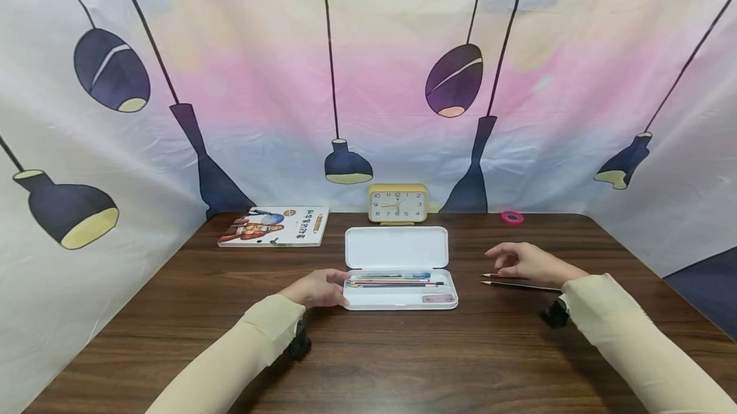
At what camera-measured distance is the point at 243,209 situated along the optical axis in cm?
77.4

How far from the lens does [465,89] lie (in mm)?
520

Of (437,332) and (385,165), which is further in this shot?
(385,165)

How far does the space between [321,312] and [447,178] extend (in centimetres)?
42.4

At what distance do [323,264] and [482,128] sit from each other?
45.2 centimetres

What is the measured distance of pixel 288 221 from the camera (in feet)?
2.391

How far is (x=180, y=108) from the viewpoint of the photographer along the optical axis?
568mm

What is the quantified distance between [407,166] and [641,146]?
0.473 metres

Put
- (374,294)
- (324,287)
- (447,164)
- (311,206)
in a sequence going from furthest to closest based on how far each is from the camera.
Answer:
(311,206), (447,164), (374,294), (324,287)

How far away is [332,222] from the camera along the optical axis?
29.68 inches

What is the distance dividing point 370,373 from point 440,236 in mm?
291

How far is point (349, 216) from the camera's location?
77.6cm

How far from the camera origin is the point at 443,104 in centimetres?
53.6

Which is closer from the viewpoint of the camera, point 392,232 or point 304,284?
point 304,284

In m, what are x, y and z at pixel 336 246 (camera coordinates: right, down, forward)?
(-0.072, 0.101, 0.658)

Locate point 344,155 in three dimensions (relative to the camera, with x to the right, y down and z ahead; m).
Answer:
(-0.052, -0.125, 0.636)

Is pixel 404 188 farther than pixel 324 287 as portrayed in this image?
Yes

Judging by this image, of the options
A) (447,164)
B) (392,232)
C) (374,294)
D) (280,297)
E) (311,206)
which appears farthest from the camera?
(311,206)

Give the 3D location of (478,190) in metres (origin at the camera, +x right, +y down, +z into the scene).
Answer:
(0.268, -0.045, 0.696)

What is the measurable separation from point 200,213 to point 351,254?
1.363ft

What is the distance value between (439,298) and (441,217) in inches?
11.46

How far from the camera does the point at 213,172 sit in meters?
0.686

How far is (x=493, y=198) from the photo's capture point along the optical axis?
0.710 m
